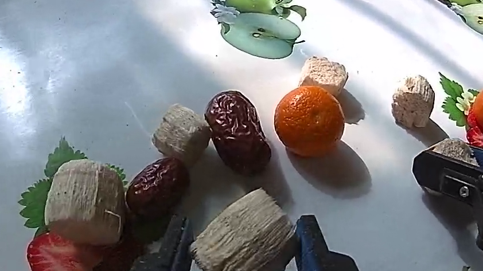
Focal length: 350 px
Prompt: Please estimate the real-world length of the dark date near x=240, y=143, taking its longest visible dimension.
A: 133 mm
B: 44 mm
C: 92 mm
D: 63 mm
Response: B

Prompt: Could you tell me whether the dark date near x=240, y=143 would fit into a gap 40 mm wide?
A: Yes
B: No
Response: A

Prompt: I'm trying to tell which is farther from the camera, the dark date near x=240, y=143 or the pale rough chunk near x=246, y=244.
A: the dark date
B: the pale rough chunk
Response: A

